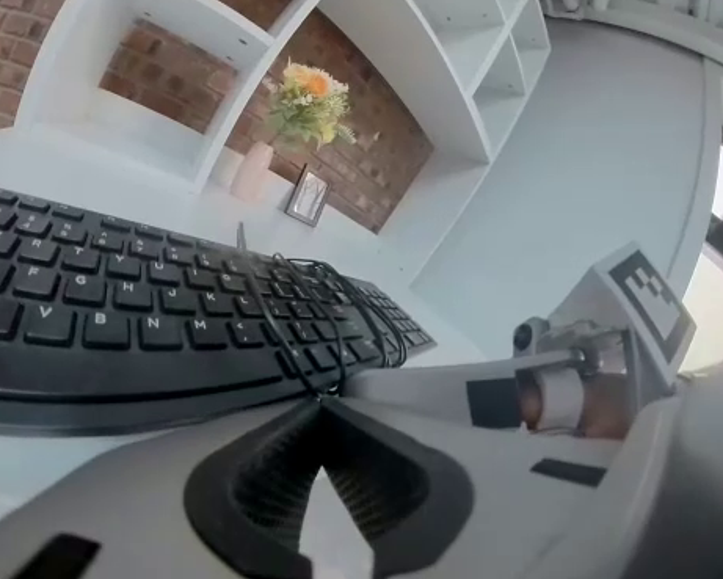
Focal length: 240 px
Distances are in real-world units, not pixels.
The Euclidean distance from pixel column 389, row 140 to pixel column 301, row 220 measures 19 in.
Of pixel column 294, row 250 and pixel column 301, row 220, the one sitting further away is pixel column 301, row 220.
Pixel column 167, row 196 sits 8 in from the camera.
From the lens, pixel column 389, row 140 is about 31 in away.
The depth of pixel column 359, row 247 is 34 in.
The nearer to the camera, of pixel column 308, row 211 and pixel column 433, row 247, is pixel column 308, row 211.
